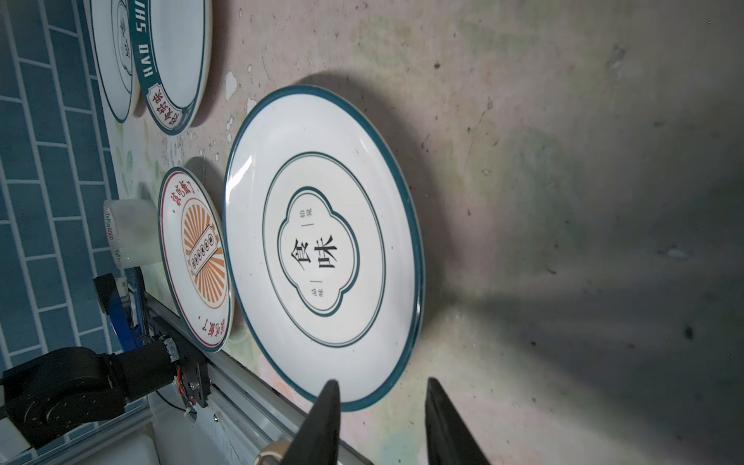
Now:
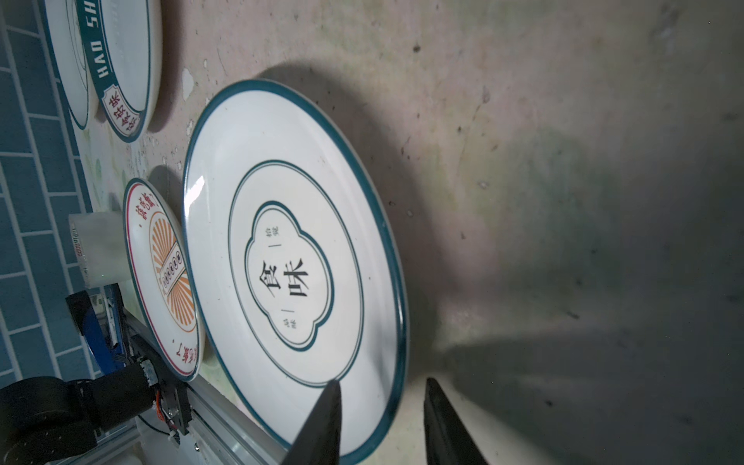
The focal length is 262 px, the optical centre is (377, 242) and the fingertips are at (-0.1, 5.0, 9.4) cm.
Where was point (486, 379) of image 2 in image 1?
[484, 328]
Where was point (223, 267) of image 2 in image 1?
[256, 246]
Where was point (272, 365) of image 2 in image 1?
[298, 331]
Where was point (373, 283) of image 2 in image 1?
[395, 251]
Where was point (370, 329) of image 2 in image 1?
[391, 289]
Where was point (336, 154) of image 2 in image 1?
[371, 146]
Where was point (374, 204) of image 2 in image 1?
[401, 186]
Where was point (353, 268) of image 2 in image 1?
[377, 241]
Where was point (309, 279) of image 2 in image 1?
[337, 252]
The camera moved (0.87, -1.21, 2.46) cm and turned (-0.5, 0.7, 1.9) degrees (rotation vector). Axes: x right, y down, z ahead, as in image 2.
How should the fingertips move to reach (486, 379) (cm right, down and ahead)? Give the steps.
In image 1: (484, 328)
Lens distortion: small
Corrected for the turn = (484, 328) rotated by (0.5, -0.7, -1.9) degrees = (483, 322)
Parallax in y = 322 - 379 = -57 px
Pixels from centre = 322 - 242 = 80 px
Depth = (focal length * move down - pixels from centre * move ahead) / parallax = (262 * (-1.21) - 80 * 2.46) / (-57) = (-317.02 - 196.8) / (-57) = -513.82 / (-57) = 9.0 cm
Right of the camera: about 3.7 cm
Down from the camera: about 4.4 cm
Offset = (right, down, depth) - fingertips = (3.7, 4.4, 9.0) - (-0.1, 5.0, 9.4) = (3.8, -0.6, -0.4) cm
Would the fingertips close on that exact spot? maybe
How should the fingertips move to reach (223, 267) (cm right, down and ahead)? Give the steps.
In image 1: (256, 246)
Lens distortion: small
Corrected for the turn = (256, 246) rotated by (0.5, -0.7, -1.9) degrees = (252, 248)
Parallax in x = 252 - 223 = 29 px
Pixels from centre = 252 - 377 = -125 px
Depth = (focal length * move right - pixels from centre * move ahead) / parallax = (262 * 0.87 - (-125) * 2.46) / 29 = (227.94 - (-307.5)) / 29 = 535.44 / 29 = 18.5 cm
Right of the camera = (x - centre x) * depth / focal length = (223 - 377) * 18.5 / 262 = -10.9 cm
Down from the camera = (y - centre y) * depth / focal length = (267 - 242) * 18.5 / 262 = 1.8 cm
Offset = (right, down, depth) - fingertips = (-10.9, 1.8, 18.5) - (-0.1, 5.0, 9.4) = (-10.8, -3.2, 9.1) cm
Would the fingertips close on that exact spot? no
